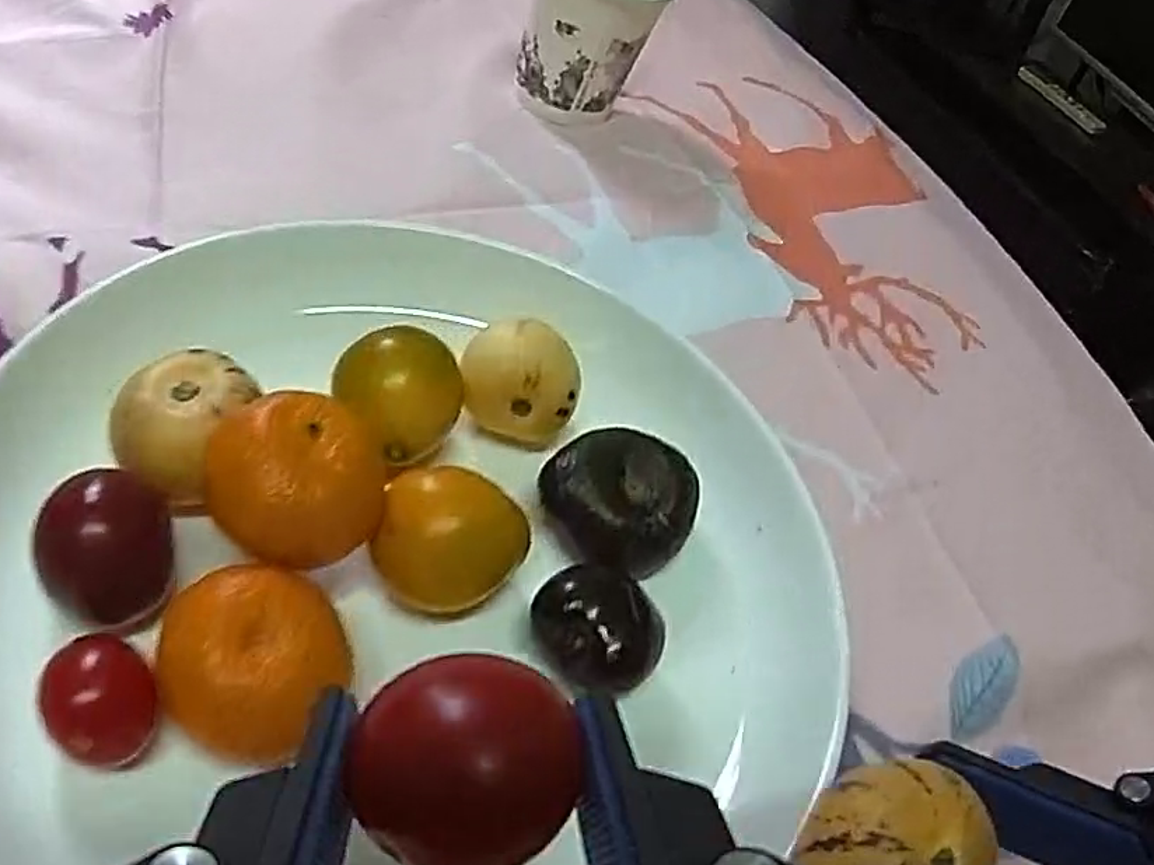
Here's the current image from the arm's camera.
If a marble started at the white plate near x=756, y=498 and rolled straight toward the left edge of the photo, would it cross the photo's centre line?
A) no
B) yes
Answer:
B
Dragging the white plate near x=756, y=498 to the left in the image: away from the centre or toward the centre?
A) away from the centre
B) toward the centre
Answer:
B
